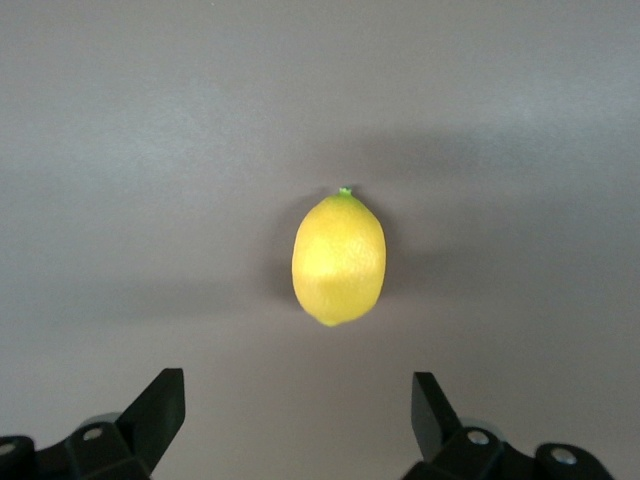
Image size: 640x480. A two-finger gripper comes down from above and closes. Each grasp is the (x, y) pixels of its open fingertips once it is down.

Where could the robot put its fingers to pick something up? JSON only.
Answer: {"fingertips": [[277, 253], [396, 258]]}

